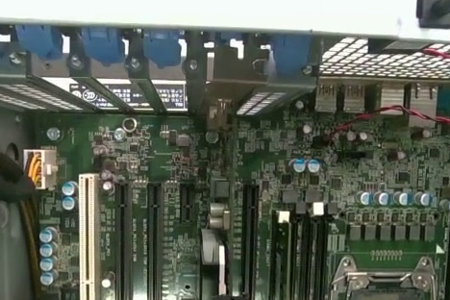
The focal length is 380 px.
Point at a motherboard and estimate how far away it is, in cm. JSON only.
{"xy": [317, 220], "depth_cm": 24.0}
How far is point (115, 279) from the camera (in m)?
0.24
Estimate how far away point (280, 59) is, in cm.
12.7
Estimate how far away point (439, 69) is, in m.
0.19
